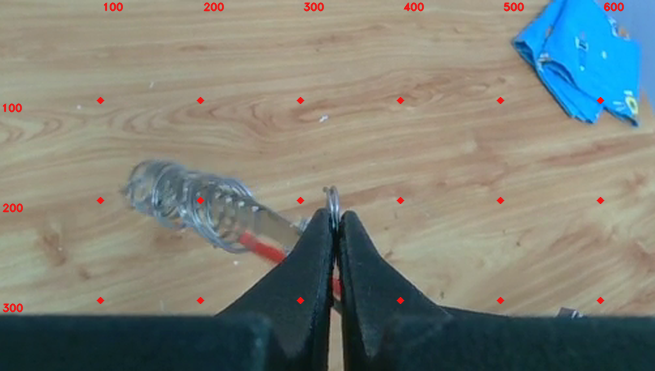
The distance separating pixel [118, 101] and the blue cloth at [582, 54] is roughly 23.1 inches.
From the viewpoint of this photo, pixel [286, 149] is 20.9 inches away.
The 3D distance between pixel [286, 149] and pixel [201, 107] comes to 3.4 inches.
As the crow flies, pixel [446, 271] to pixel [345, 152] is 6.1 inches.
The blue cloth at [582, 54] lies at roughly 28.9 inches from the camera.
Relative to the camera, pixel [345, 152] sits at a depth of 21.9 inches.
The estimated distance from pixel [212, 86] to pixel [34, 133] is 6.1 inches.
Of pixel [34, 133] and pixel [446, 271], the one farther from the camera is pixel [446, 271].
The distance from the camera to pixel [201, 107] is 20.2 inches.
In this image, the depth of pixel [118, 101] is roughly 19.0 inches.
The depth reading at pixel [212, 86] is 20.6 inches.
